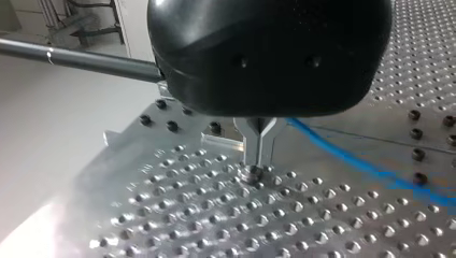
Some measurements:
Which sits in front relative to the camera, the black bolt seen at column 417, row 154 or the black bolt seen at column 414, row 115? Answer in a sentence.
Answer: The black bolt seen at column 417, row 154 is closer.
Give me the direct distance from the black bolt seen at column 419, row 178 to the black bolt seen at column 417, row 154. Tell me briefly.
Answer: Around 29 millimeters.
